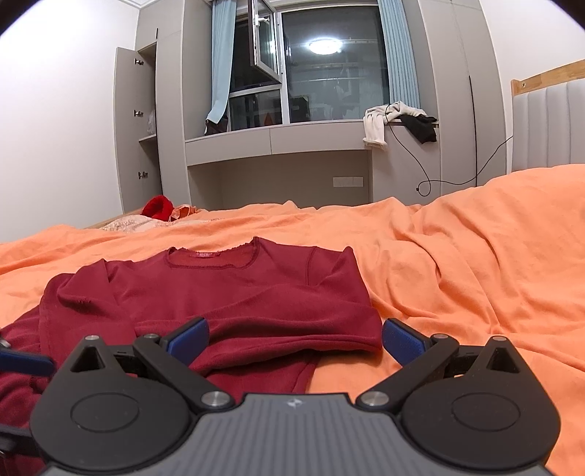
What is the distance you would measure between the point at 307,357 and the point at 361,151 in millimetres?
2198

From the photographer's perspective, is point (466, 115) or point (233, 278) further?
point (466, 115)

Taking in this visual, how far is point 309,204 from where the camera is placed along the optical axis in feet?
7.694

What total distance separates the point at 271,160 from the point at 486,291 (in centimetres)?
222.5

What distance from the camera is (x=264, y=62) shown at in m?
1.803

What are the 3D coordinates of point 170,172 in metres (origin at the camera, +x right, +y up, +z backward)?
(-1.020, 0.673, -1.943)

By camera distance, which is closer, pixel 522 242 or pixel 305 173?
pixel 522 242

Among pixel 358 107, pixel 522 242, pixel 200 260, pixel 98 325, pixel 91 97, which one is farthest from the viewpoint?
pixel 358 107

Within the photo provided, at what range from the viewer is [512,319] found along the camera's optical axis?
0.228 meters

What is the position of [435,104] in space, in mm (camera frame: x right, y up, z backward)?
(930, 1021, -1454)

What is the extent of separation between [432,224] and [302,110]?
2.367 metres

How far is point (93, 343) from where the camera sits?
0.070 m

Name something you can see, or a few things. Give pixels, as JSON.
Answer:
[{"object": "window ledge", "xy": [292, 135]}]

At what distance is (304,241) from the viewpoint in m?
0.499

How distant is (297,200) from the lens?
235.0 cm

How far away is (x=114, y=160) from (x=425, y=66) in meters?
2.499

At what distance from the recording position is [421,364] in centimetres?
7.4

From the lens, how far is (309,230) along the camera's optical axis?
0.570 meters
